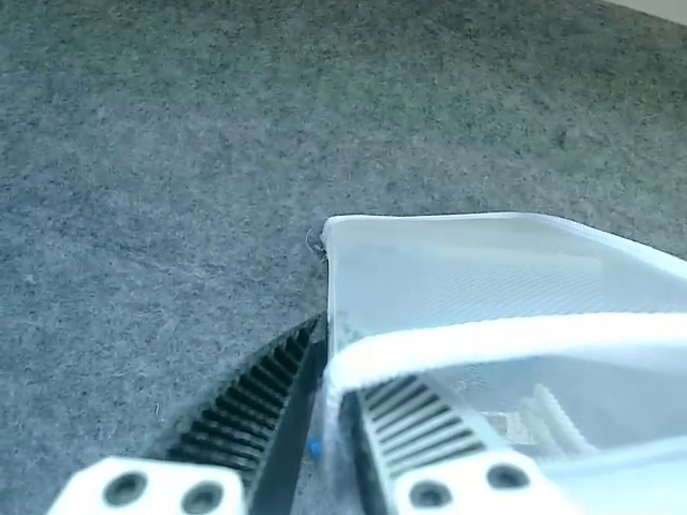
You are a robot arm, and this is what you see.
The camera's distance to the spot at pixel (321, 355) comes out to 12 cm.
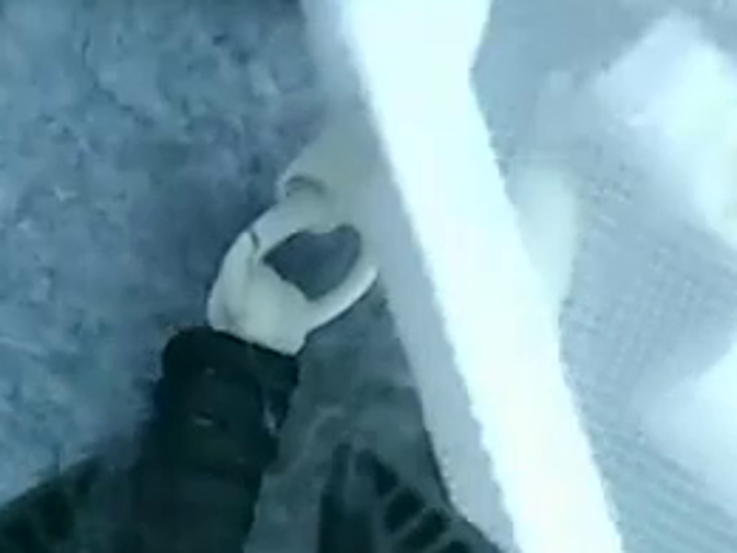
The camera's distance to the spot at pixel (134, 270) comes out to 17 cm.
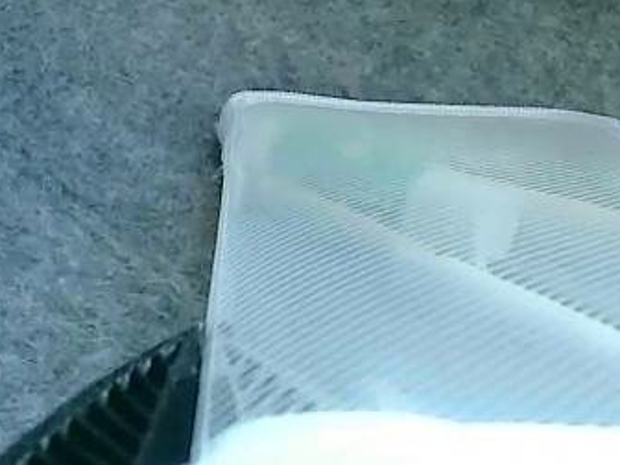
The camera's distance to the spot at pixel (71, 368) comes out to 25 cm.
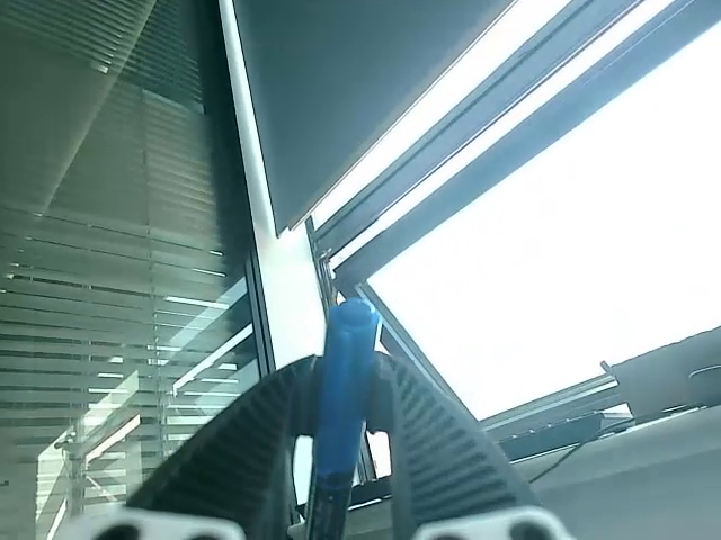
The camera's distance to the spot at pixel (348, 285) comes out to 112 cm.
